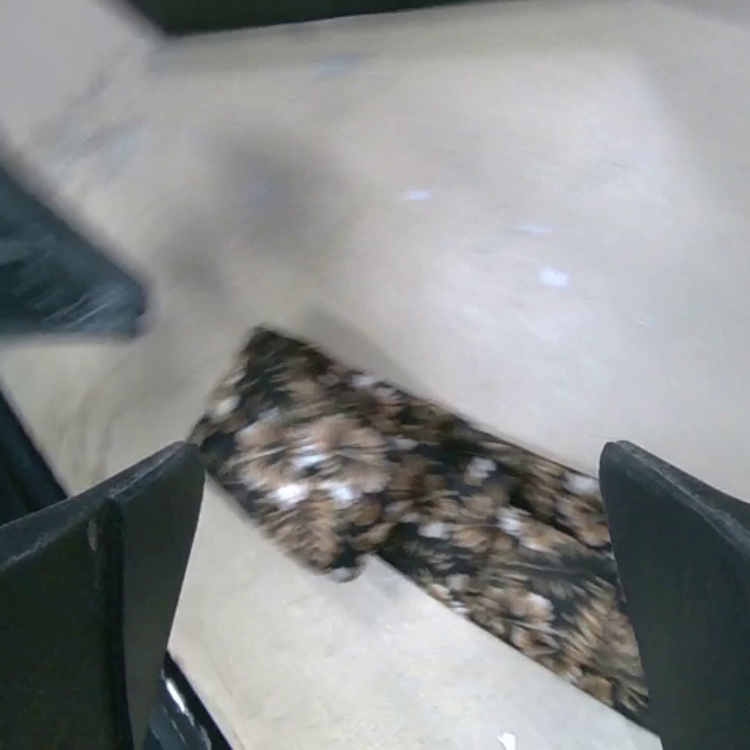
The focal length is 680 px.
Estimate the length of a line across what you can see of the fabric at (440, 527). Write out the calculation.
Real size ≈ 6.2 cm
Endpoints: (415, 582), (485, 434)
Size in pixels = √((485 - 415)² + (582 - 434)²) = 164 px
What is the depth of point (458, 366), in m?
0.266
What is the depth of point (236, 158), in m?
0.338
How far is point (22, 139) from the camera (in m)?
0.426
